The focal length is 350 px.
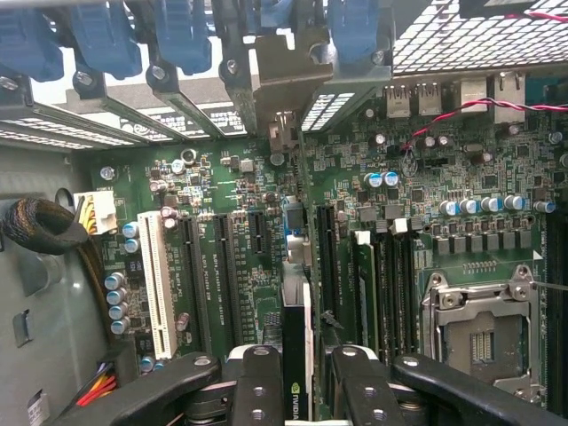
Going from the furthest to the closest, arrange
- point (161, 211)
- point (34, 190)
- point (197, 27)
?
point (161, 211) > point (34, 190) > point (197, 27)

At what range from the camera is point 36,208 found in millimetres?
152

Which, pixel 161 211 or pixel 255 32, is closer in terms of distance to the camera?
pixel 255 32

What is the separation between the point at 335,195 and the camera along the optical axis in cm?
21.0

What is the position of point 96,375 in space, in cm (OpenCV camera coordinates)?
(-10.0, 8.5, 18.6)

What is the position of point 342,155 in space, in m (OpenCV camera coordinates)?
(0.035, -0.036, 0.208)

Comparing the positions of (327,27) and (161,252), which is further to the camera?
(161,252)

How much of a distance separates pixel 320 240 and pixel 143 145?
11.7 centimetres

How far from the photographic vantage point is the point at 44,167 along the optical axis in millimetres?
174

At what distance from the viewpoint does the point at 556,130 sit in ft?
0.691

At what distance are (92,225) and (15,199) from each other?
0.036m

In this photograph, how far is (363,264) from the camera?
198mm

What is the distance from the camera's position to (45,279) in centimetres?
16.6

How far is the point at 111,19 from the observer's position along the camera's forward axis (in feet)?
0.255

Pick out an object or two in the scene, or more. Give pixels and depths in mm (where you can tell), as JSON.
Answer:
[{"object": "motherboard", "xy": [223, 177], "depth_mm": 207}, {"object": "gpu", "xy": [295, 333]}]

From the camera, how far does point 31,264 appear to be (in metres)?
0.159

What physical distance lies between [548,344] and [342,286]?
143mm

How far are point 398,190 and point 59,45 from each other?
17.7 centimetres
